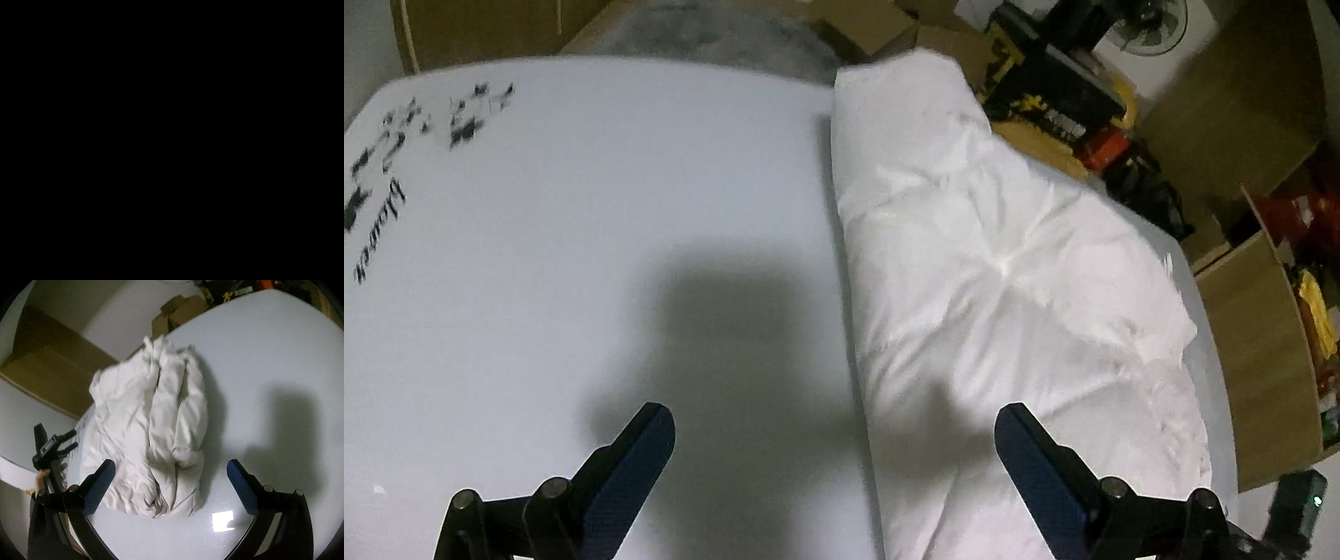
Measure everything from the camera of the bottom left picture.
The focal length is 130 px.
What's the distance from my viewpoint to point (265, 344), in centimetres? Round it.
16 centimetres or so.
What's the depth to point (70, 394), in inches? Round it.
Estimated at 35 inches.
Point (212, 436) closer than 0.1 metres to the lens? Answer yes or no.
no
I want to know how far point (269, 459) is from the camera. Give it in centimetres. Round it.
11 centimetres from the camera.
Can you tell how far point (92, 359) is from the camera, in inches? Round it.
About 48 inches from the camera.
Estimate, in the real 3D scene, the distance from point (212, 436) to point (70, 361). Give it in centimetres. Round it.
I'd say 147 centimetres.
